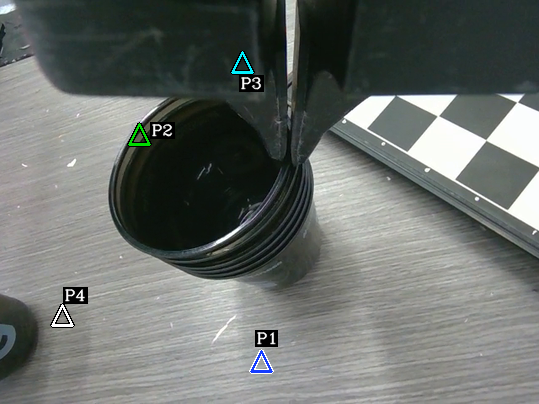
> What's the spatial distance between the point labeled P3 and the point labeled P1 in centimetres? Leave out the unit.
23.8
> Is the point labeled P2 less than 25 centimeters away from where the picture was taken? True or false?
True
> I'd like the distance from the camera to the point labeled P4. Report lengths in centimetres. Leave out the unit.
30.3
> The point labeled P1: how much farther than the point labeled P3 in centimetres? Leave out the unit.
20.7
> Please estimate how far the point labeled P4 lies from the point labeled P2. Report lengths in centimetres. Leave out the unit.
20.5
